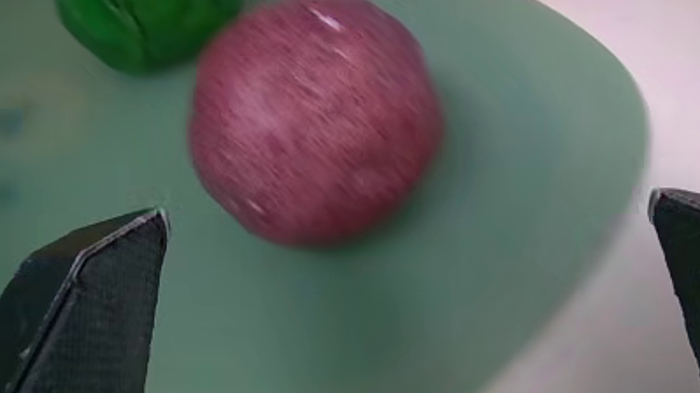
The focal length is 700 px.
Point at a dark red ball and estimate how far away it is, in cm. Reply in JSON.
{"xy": [318, 123], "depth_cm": 14.9}
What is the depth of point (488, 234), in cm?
18.5
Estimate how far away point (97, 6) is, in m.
0.204
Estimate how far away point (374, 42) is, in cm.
15.4
